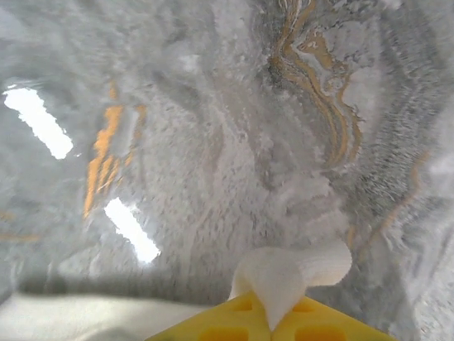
How much reach is still needed along the approach axis to get level with the off-white cloth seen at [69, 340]? Use cm. Leave out the unit.
4
Looking down from my wrist, is the off-white cloth off to my left? (yes/no)
Yes
